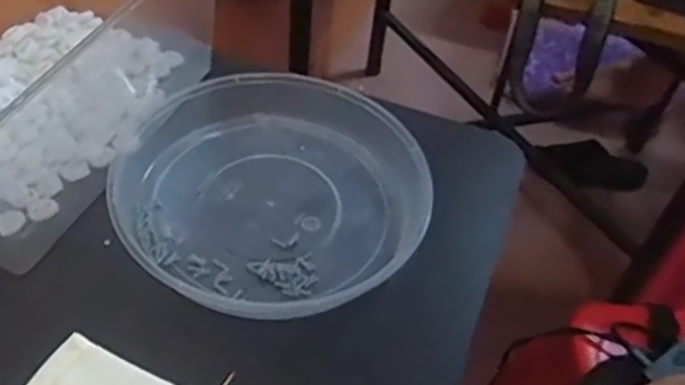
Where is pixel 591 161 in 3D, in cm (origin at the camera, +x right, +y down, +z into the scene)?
(55.8, -7.2, 164.2)

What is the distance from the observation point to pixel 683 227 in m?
1.269

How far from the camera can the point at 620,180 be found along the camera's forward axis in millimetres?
1687

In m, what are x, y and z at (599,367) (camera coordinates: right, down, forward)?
(0.284, 0.195, 0.812)

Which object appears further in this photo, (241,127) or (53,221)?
(241,127)

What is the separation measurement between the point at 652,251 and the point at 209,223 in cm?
107.5

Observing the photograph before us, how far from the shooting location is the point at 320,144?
23.38 inches

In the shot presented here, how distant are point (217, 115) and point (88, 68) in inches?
4.88

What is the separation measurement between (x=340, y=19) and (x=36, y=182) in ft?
4.333

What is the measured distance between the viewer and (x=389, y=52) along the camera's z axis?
6.212 ft

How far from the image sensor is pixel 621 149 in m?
1.897

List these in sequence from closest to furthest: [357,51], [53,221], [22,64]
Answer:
[53,221]
[22,64]
[357,51]

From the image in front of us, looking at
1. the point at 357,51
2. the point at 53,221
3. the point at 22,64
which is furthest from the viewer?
the point at 357,51

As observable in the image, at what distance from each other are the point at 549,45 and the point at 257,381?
143.9cm

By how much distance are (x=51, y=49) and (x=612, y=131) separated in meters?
1.540

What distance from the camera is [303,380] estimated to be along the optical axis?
2.459 feet

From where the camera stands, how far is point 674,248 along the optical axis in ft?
4.351

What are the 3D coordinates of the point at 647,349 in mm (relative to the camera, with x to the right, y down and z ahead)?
(340, 177, 824)

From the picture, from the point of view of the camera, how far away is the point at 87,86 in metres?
0.587

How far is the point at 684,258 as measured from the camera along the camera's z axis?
4.361 feet

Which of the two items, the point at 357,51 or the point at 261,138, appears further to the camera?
the point at 357,51

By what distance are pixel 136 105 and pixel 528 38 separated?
0.467 metres

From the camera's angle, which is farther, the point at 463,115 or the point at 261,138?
the point at 463,115
